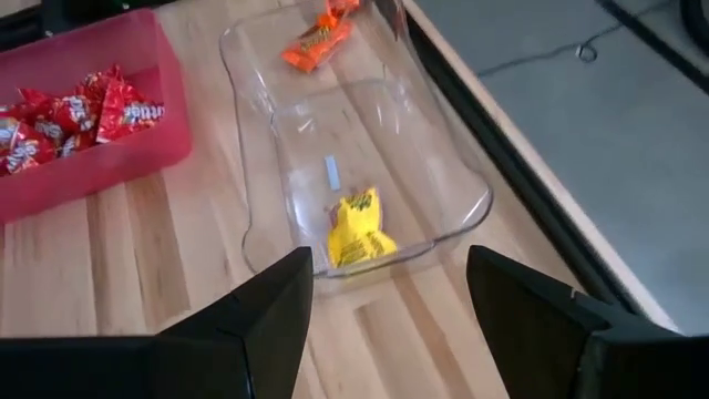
From the camera's view, the space between the shiny red candy packet near column 131, row 114 and the yellow candy packet near column 358, row 239 lies on which side of the yellow candy packet near column 358, row 239, right or left? left
Which way should the wrist shift in the image, left or right, to go from hovering above the shiny red candy packet near column 131, row 114 to hovering above the yellow candy packet near column 358, row 239? right
If you cropped rows off the bottom of the photo one at a time, which of the orange packet near column 308, row 51 or the shiny red candy packet near column 131, row 114 would disappear first? the shiny red candy packet
